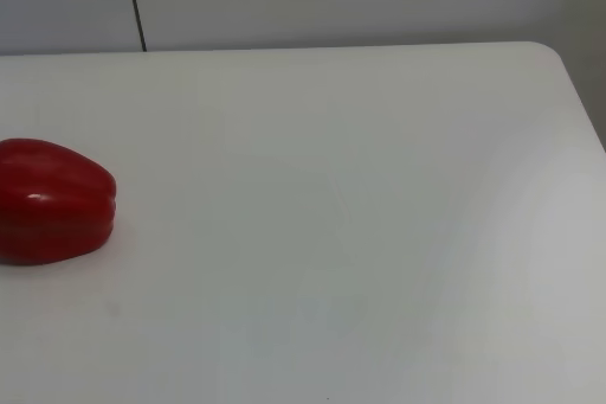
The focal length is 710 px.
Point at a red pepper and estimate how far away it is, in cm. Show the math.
Position in the image: (46, 209)
Edge pixels: (37, 140), (37, 262)
Apparent size = 262 - 140 = 122 px
Actual size ~ 8.0 cm
Distance = focal length * actual size / apparent size = 710 * 8.0 / 122 = 46.6 cm
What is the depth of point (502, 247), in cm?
50.8
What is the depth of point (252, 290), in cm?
48.4
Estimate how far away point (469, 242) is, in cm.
51.2
